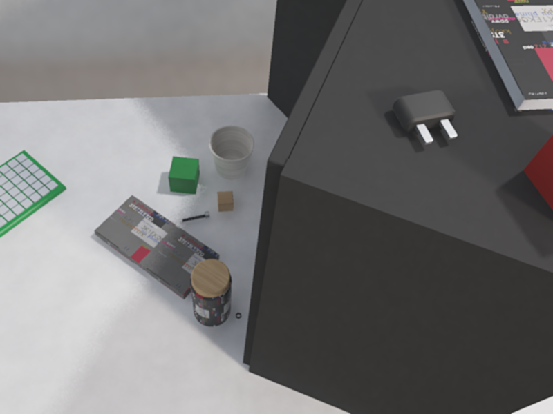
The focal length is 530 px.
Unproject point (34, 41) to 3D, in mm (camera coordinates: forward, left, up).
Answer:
(1143, 526, 359)

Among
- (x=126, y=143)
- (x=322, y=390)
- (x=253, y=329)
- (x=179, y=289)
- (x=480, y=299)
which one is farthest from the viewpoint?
(x=126, y=143)

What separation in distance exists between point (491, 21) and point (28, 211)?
33.59 inches

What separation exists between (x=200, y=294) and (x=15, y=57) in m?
0.754

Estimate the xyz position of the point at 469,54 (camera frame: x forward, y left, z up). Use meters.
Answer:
(0.492, -0.180, 0.143)

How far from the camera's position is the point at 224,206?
102.8 cm

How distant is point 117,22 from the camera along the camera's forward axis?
3.705 ft

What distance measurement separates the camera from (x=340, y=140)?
0.423m

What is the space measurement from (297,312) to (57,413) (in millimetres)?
474

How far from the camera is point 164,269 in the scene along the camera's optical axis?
94.7 cm

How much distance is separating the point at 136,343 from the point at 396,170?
63.9 centimetres

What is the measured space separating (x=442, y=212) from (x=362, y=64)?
160 millimetres

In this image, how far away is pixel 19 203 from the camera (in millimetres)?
998

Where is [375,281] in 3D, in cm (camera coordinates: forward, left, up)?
(47.9, -9.0, -6.8)

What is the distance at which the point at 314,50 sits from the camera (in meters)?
0.977

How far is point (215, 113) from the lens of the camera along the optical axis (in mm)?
1178

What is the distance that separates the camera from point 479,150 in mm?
430

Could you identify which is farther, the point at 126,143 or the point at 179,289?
the point at 126,143

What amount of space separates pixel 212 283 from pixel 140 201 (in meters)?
0.296

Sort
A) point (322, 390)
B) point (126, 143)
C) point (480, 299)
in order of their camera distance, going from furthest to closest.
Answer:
1. point (126, 143)
2. point (322, 390)
3. point (480, 299)

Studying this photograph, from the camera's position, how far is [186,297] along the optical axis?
94.3cm

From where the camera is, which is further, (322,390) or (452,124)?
(322,390)
